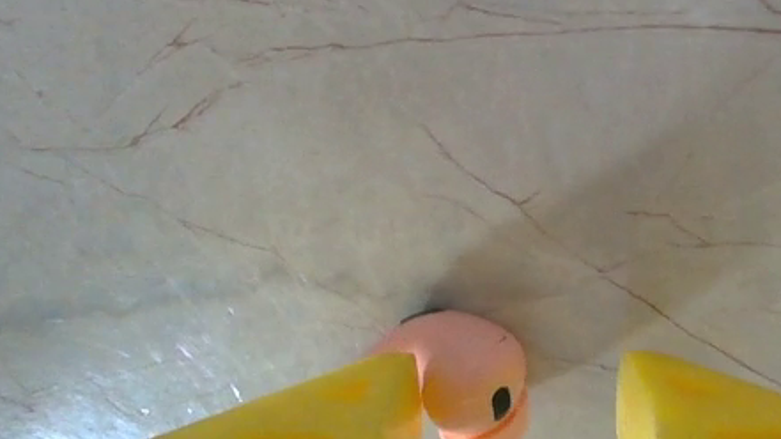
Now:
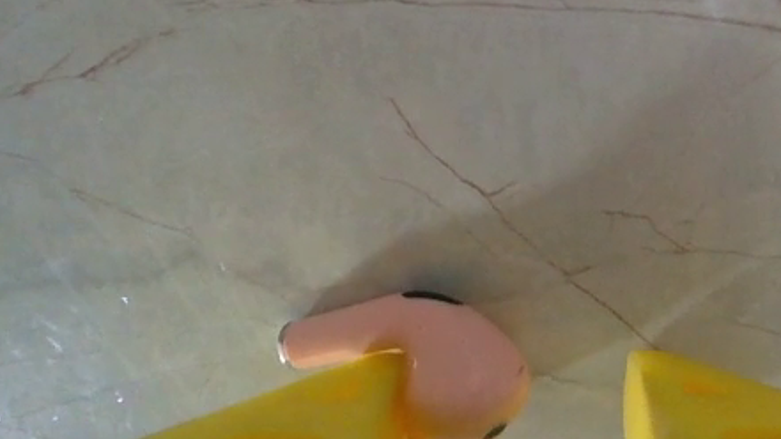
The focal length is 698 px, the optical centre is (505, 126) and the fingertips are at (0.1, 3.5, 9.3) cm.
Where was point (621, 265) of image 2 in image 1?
[650, 261]
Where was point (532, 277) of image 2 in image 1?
[569, 275]
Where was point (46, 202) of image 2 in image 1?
[161, 231]
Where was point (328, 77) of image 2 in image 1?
[368, 110]
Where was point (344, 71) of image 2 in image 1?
[380, 105]
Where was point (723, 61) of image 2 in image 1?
[718, 65]
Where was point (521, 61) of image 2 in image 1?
[531, 82]
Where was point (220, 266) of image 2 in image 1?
[302, 278]
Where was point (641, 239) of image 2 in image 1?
[666, 236]
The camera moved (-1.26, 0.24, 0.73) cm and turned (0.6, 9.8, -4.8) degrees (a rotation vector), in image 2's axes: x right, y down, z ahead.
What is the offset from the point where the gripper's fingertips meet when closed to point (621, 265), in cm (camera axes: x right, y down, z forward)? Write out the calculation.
Match in image 1: (650, 261)
Lens distortion: small
Corrected for the turn = (650, 261) rotated by (-0.6, -9.8, 4.8) degrees = (517, 272)
Shift in x = 517 - 621 = -104 px
Pixels from centre = 517 - 505 = 12 px
Depth = (focal length * move right - pixels from centre * move ahead) / shift = (698 * (-1.26) - 12 * 0.73) / (-104) = (-879.48 - 8.76) / (-104) = -888.24 / (-104) = 8.5 cm
Right of the camera = (x - centre x) * depth / focal length = (621 - 505) * 8.5 / 698 = 1.4 cm
Down from the camera = (y - centre y) * depth / focal length = (265 - 126) * 8.5 / 698 = 1.7 cm
Offset = (right, down, depth) - fingertips = (1.4, 1.7, 8.5) - (0.1, 3.5, 9.3) = (1.3, -1.8, -0.8) cm
If I closed now, would that point be between the fingertips? no
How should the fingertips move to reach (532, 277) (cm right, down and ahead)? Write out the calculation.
Match in image 1: (569, 275)
Lens distortion: small
Corrected for the turn = (569, 275) rotated by (-0.6, -9.8, 4.8) degrees = (436, 283)
Shift in x = 436 - 532 = -96 px
Pixels from centre = 436 - 505 = -69 px
Depth = (focal length * move right - pixels from centre * move ahead) / shift = (698 * (-1.26) - (-69) * 0.73) / (-96) = (-879.48 - (-50.37)) / (-96) = -829.11 / (-96) = 8.6 cm
Right of the camera = (x - centre x) * depth / focal length = (532 - 505) * 8.6 / 698 = 0.3 cm
Down from the camera = (y - centre y) * depth / focal length = (277 - 126) * 8.6 / 698 = 1.9 cm
Offset = (right, down, depth) - fingertips = (0.3, 1.9, 8.6) - (0.1, 3.5, 9.3) = (0.2, -1.6, -0.7) cm
If I closed now, would that point be between the fingertips? maybe
